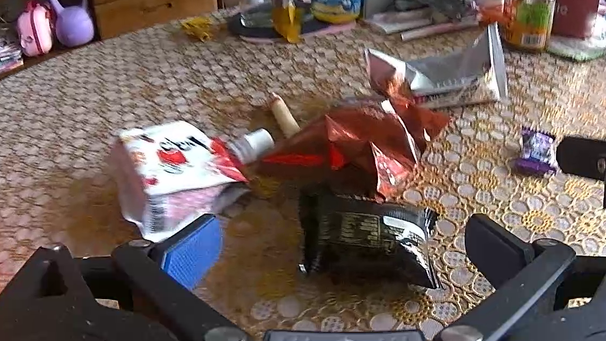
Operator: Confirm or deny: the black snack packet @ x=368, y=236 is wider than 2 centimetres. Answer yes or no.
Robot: yes
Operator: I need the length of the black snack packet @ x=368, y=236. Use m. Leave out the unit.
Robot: 0.06
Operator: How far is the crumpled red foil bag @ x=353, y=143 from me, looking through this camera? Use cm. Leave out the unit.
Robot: 21
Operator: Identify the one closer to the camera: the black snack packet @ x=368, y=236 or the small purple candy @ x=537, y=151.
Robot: black snack packet
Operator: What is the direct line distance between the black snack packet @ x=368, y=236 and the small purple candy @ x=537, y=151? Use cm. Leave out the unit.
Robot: 14
